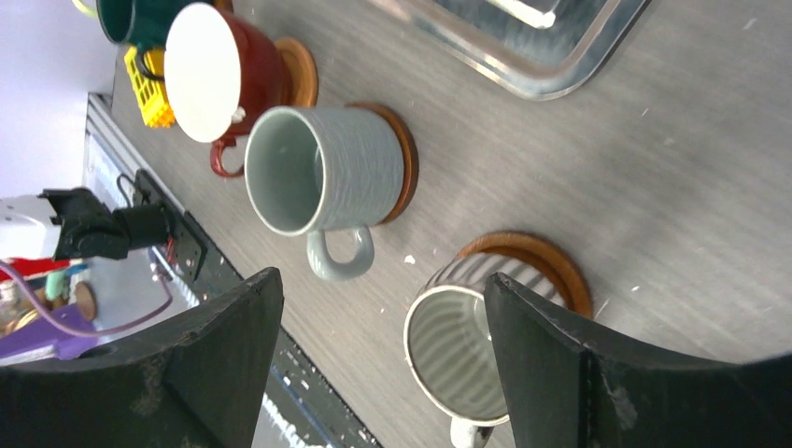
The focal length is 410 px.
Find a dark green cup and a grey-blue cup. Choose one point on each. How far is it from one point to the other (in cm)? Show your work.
Dark green cup: pixel (135, 21), depth ≈ 39.1 cm
Grey-blue cup: pixel (322, 151), depth ≈ 26.3 cm
Difference in the image plane ≈ 25.6 cm
Depth difference = 39.1 − 26.3 = 12.8 cm
Straight-line distance = √(difference in the image plane² + depth difference²) = √(25.6² + 12.8²) = 28.6 cm
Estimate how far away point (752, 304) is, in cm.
22.1
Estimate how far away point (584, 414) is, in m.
0.07
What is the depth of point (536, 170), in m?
0.28
